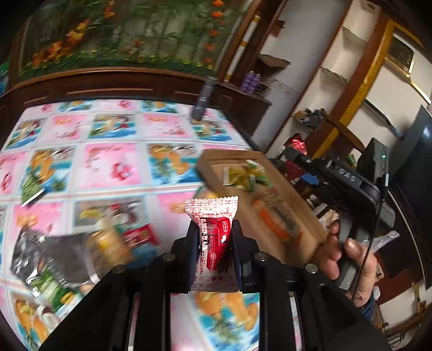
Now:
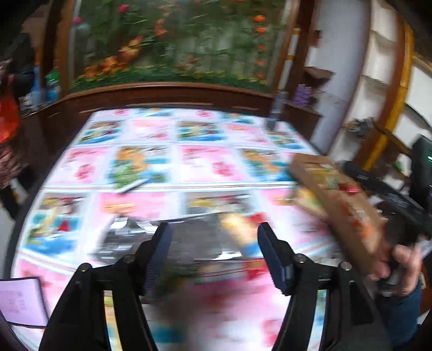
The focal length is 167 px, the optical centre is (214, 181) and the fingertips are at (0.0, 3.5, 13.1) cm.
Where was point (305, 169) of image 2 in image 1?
[212, 167]
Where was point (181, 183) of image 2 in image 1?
[76, 191]
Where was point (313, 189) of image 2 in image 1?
[219, 191]
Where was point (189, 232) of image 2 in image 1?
[60, 253]
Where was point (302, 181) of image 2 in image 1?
[208, 182]
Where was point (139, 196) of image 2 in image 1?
[40, 208]
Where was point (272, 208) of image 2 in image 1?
[164, 218]
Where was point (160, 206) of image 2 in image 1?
[54, 219]
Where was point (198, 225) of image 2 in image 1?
[67, 245]
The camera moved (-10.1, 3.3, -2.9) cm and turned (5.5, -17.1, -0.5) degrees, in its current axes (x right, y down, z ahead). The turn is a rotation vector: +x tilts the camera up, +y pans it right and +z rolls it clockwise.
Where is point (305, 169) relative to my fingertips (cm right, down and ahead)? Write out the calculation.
Match in image 1: (212, 167)
Lens distortion: too large to triangulate
Estimated depth: about 30.2 cm
Right of the camera: about 18.4 cm
Down from the camera: about -2.5 cm
Offset = (right, down, depth) - fingertips = (18.4, -2.5, 30.2) - (0.0, 3.5, 13.1) = (18.4, -6.0, 17.1) cm
Would the fingertips close on that exact spot? no
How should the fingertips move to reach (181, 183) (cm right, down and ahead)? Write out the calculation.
Match in image 1: (76, 191)
Lens distortion: too large to triangulate
Estimated depth: about 28.8 cm
Right of the camera = (x - centre x) * depth / focal length = (181 - 214) * 28.8 / 167 = -5.7 cm
Down from the camera = (y - centre y) * depth / focal length = (183 - 181) * 28.8 / 167 = 0.3 cm
Offset = (right, down, depth) - fingertips = (-5.7, 0.3, 28.8) - (0.0, 3.5, 13.1) = (-5.7, -3.2, 15.7) cm
Would the fingertips close on that exact spot? no
